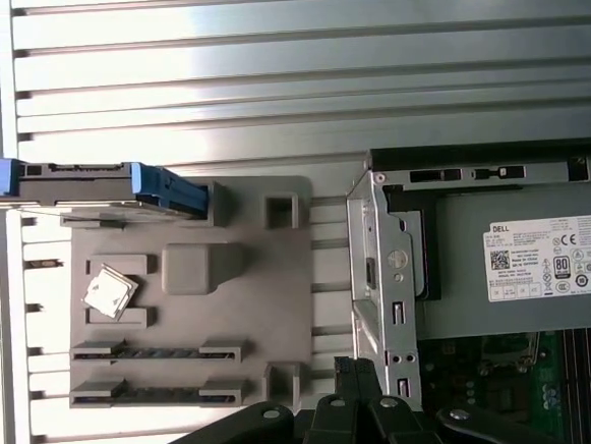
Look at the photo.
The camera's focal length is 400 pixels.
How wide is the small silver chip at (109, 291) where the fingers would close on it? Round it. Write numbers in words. four centimetres
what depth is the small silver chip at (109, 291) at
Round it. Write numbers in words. thirty-five centimetres
